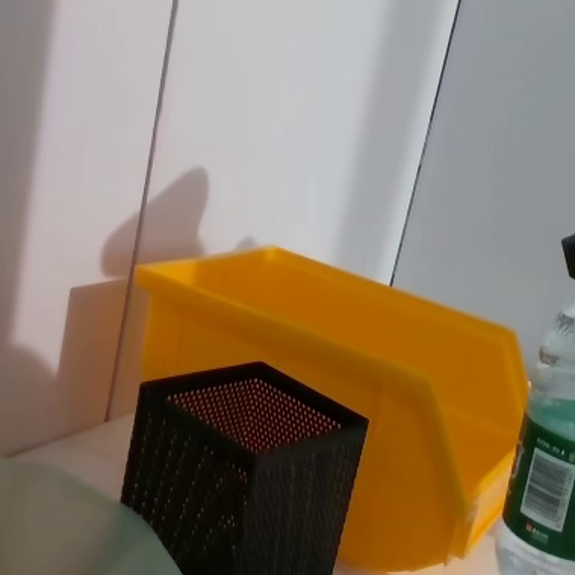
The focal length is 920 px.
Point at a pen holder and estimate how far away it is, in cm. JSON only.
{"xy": [241, 516], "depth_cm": 35.7}
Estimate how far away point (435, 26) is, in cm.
86.6
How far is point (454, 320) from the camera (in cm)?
57.3
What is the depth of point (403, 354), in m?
0.587
